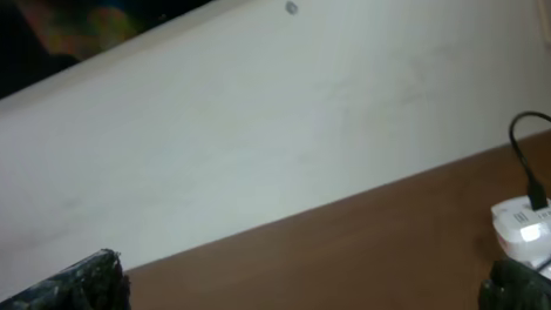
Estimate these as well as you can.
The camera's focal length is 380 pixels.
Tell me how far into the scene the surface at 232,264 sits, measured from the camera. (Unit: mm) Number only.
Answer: 642
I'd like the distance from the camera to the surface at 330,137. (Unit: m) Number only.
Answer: 0.643
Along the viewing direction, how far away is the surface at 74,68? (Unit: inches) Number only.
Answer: 26.0
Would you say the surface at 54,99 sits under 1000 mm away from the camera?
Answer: Yes
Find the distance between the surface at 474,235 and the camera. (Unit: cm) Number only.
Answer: 45.6
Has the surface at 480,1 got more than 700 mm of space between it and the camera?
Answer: No
